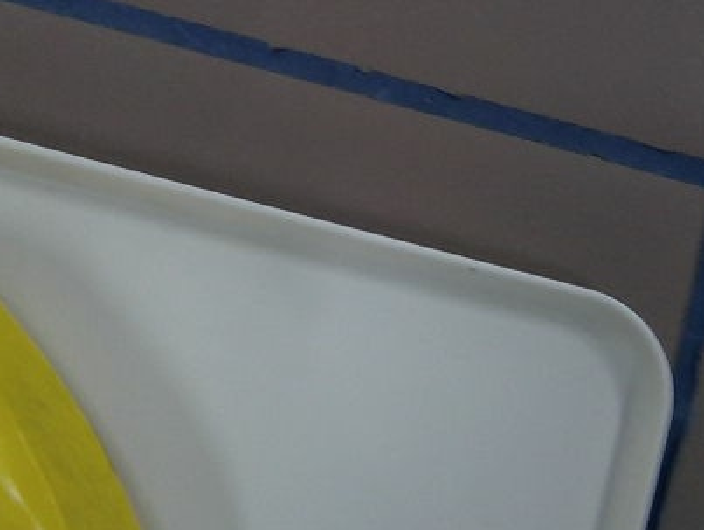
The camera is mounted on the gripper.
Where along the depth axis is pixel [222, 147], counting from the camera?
27.4 cm
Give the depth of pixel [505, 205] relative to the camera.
27.6 cm
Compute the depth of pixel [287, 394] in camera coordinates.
26.5 cm
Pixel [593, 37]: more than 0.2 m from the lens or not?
yes
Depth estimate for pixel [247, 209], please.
26.3 cm
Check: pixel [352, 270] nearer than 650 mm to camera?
yes
